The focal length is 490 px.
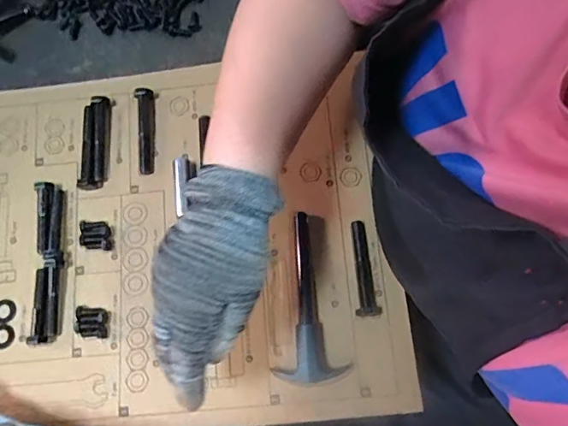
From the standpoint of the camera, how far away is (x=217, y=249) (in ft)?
0.91

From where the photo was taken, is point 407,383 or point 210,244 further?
point 407,383

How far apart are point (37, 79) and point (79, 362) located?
281 millimetres

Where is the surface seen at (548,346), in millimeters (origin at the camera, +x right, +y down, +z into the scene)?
(114, 57, 212)

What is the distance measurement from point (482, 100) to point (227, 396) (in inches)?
10.81

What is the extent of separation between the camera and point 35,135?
441 mm

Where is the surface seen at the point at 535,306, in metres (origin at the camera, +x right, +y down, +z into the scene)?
(0.110, 0.041, 0.216)

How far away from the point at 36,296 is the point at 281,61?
0.27 meters

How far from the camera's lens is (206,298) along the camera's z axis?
0.27m

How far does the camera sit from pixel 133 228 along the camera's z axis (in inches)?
16.37

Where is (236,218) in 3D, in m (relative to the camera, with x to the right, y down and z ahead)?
(-0.027, 0.003, 0.285)

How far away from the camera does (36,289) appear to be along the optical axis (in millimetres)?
400

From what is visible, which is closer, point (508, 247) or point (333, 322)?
point (508, 247)

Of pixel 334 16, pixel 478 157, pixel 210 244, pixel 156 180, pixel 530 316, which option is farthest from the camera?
pixel 156 180

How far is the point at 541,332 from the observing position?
0.21 meters

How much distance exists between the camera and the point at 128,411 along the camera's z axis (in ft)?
1.24

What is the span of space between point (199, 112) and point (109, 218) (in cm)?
12.1

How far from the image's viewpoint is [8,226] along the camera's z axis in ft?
1.38

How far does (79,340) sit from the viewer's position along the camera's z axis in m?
0.39

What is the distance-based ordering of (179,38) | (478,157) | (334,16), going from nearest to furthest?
1. (478,157)
2. (334,16)
3. (179,38)

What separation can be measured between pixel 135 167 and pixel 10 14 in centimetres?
22.7

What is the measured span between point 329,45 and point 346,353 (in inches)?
8.85

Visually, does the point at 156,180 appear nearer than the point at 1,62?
Yes
